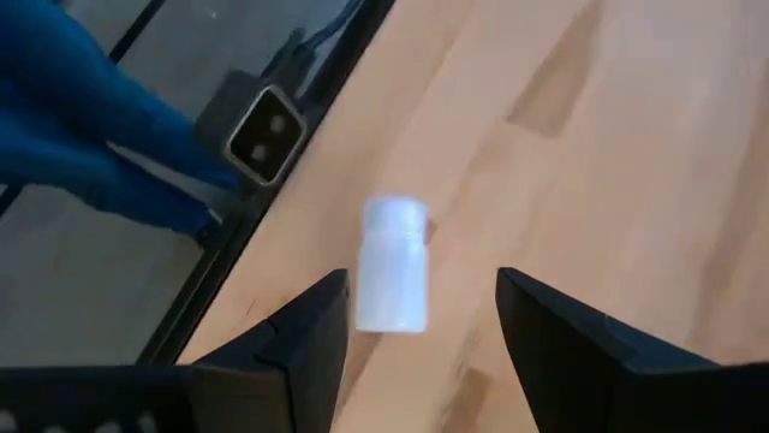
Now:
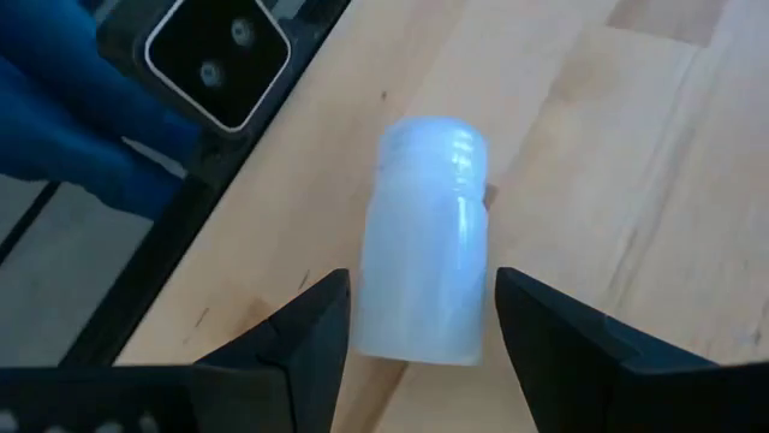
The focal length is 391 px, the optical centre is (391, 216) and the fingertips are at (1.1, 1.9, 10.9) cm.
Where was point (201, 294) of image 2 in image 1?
[248, 292]
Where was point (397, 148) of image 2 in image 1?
[375, 215]
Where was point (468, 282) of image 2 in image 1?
[417, 286]
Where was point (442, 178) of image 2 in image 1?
[401, 233]
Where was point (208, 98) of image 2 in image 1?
[256, 166]
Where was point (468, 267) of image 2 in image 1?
[415, 279]
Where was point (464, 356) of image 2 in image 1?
[416, 327]
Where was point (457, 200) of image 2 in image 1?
[409, 244]
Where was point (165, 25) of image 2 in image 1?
[238, 131]
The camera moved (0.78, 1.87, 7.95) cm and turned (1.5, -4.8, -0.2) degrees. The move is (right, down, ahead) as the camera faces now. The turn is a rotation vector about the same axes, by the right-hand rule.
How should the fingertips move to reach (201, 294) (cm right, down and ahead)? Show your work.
Match in image 1: (248, 292)
Lens distortion: small
Corrected for the turn = (248, 292) rotated by (-1.5, 4.8, 0.2) degrees = (283, 300)
Shift in x = 283 - 201 = 82 px
Pixels from centre = 283 - 391 = -108 px
Depth = (focal length * move right - pixels from centre * move ahead) / shift = (391 * 0.78 - (-108) * 7.95) / 82 = (304.98 - (-858.6)) / 82 = 1163.58 / 82 = 14.2 cm
Right of the camera = (x - centre x) * depth / focal length = (201 - 391) * 14.2 / 391 = -6.9 cm
Down from the camera = (y - centre y) * depth / focal length = (294 - 216) * 14.2 / 391 = 2.8 cm
From the fingertips = (right, down, depth) - fingertips = (-6.9, 2.8, 14.2) - (1.1, 1.9, 10.9) = (-8.0, 0.9, 3.3) cm
If I closed now, would that point be between the fingertips? no
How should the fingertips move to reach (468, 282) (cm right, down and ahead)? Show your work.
Match in image 1: (417, 286)
Lens distortion: small
Corrected for the turn = (417, 286) rotated by (-1.5, 4.8, 0.2) degrees = (450, 297)
Shift in x = 450 - 468 = -18 px
Pixels from centre = 450 - 391 = 59 px
Depth = (focal length * move right - pixels from centre * move ahead) / shift = (391 * 0.78 - 59 * 7.95) / (-18) = (304.98 - 469.05) / (-18) = -164.07 / (-18) = 9.1 cm
Right of the camera = (x - centre x) * depth / focal length = (468 - 391) * 9.1 / 391 = 1.8 cm
Down from the camera = (y - centre y) * depth / focal length = (282 - 216) * 9.1 / 391 = 1.5 cm
From the fingertips = (right, down, depth) - fingertips = (1.8, 1.5, 9.1) - (1.1, 1.9, 10.9) = (0.7, -0.4, -1.8) cm
If I closed now, would that point be between the fingertips? yes
